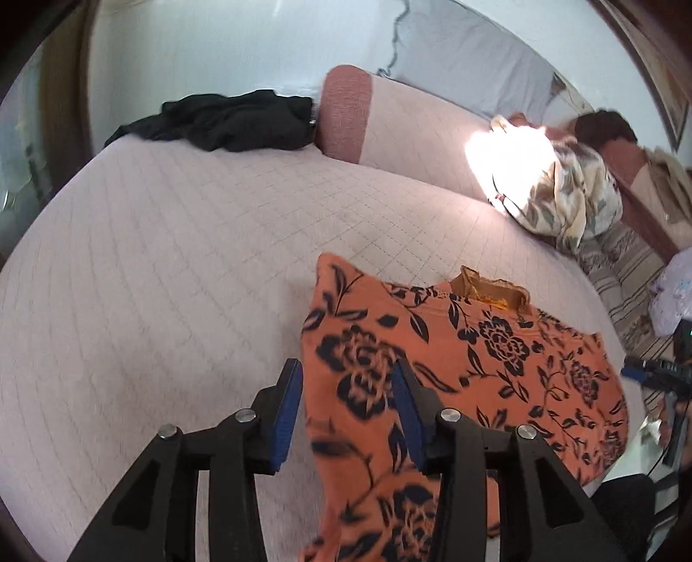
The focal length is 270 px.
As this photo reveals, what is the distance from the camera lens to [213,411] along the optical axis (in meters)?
0.157

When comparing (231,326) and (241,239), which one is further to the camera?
(241,239)

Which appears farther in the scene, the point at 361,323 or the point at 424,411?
the point at 361,323

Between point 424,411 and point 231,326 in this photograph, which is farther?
point 231,326

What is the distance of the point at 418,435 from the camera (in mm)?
74

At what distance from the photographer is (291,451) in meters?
0.155

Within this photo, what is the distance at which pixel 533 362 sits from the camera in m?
0.245

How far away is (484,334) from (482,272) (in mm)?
157

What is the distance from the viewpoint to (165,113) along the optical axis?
37.9 cm

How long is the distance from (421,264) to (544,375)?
0.213 m

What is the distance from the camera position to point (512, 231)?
1.746 ft

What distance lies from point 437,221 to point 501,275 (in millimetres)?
146

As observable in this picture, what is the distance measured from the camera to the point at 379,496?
127 mm

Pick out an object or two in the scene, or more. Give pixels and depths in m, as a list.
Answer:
- quilted bedspread (173,259): 0.231 m

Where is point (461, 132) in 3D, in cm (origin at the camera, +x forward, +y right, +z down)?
(52.5, 28.9, -41.1)

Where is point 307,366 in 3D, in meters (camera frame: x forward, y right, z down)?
(0.176, -0.026, 0.048)

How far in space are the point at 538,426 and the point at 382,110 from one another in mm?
622

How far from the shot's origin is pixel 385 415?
0.546 feet
